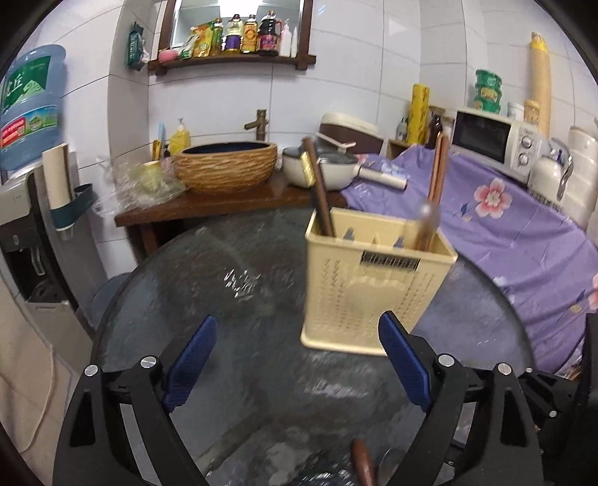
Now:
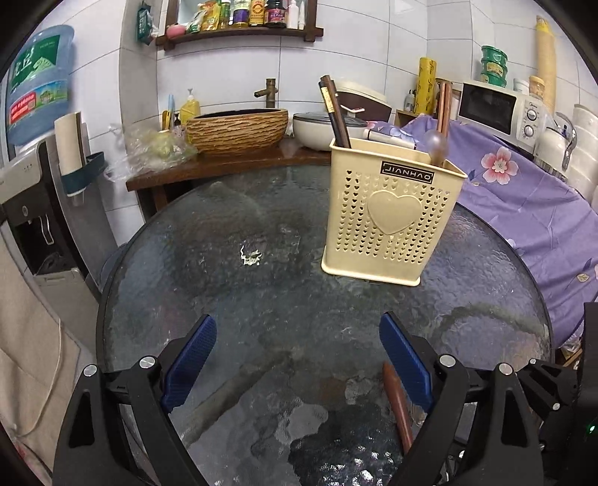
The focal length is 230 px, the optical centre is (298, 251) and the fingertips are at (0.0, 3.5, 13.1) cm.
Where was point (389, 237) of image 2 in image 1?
[369, 317]
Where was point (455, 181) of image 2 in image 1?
[442, 264]
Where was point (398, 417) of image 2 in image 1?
[363, 484]
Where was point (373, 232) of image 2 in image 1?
[352, 312]
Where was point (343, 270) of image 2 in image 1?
[323, 343]
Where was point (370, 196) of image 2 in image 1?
[349, 283]
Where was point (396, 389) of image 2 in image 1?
[364, 461]
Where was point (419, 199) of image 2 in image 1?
[402, 282]
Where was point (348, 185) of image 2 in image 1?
[327, 272]
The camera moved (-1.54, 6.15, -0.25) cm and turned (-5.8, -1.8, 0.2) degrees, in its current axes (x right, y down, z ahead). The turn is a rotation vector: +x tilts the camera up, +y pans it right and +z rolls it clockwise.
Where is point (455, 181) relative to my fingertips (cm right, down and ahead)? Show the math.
Match in image 1: (442, 264)
Lens distortion: too large to triangulate
Depth by eye: about 17.7 cm
Right of the camera: about 15.2 cm
Down from the camera: about -6.8 cm
Offset = (right, down, depth) - fingertips = (15.2, -6.8, 17.7) - (0.0, 3.5, 13.1) = (15.2, -10.3, 4.6) cm
If I closed now, would that point be between the fingertips? no
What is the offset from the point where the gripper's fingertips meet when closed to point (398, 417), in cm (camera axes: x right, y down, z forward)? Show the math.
Match in image 1: (363, 484)
Lens distortion: too large to triangulate
Depth by eye: about 13.9 cm
Right of the camera: about 8.2 cm
Down from the camera: about 13.6 cm
Offset = (right, down, depth) - fingertips = (8.2, 13.6, 13.9) - (0.0, 3.5, 13.1) = (8.2, 10.1, 0.8) cm
If I closed now, would that point be between the fingertips? no
